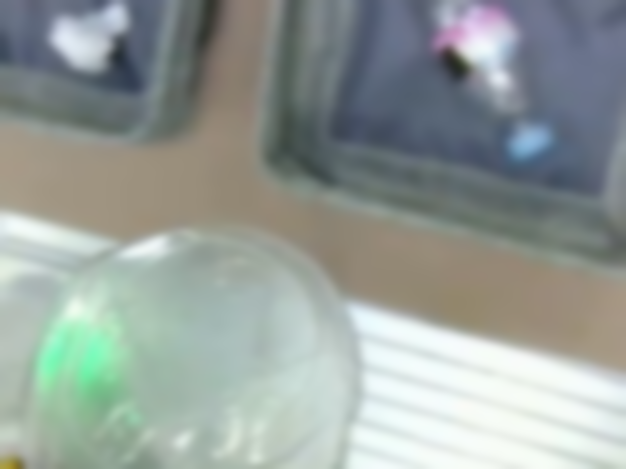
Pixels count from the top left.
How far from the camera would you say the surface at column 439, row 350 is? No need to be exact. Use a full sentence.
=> The z-distance from the camera to the surface at column 439, row 350 is 783mm.
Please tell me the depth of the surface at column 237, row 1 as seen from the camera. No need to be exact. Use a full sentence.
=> The surface at column 237, row 1 appears at a camera distance of 604mm.
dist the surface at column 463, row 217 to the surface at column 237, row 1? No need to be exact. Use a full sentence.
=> A string stretched from the surface at column 463, row 217 to the surface at column 237, row 1 would measure 234mm.
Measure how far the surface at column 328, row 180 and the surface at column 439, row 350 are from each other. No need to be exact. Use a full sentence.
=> The surface at column 328, row 180 and the surface at column 439, row 350 are 265mm apart.
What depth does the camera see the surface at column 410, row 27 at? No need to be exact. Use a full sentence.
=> The surface at column 410, row 27 has a depth from the camera of 578mm.
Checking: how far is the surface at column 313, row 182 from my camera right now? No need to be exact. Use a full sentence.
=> The distance between the camera and the surface at column 313, row 182 comes out to 556mm.
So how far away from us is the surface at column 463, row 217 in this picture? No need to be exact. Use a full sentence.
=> Measured from the camera, the surface at column 463, row 217 is 561mm away.
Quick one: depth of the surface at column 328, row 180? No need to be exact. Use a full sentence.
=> The picture puts the surface at column 328, row 180 at a depth of 596mm.
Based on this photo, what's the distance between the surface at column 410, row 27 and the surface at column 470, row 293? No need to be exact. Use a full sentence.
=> Taking depth into account, the surface at column 410, row 27 and the surface at column 470, row 293 are 203mm apart.
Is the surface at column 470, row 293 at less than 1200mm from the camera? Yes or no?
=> yes
